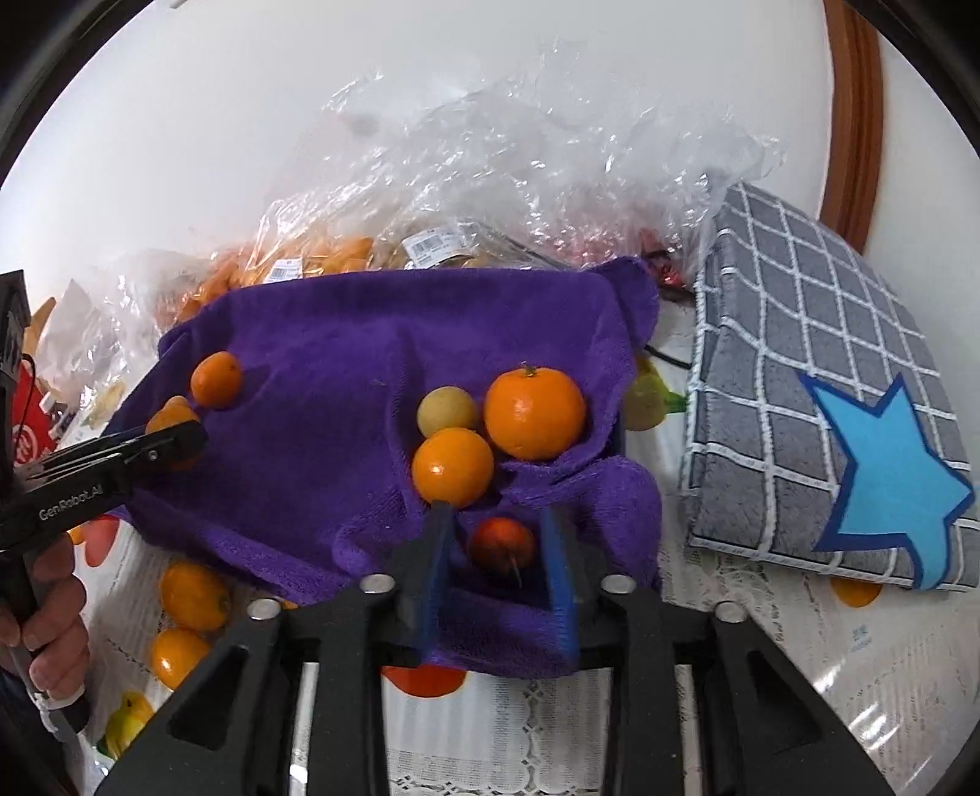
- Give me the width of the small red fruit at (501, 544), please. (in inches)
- About 0.9 in.
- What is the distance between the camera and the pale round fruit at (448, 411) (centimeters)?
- About 16.3 cm.
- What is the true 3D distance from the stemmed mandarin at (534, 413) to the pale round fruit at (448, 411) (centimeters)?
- About 4.0 cm.
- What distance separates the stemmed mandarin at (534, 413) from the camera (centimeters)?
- About 14.5 cm.
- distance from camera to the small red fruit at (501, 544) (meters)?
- About 0.118 m.
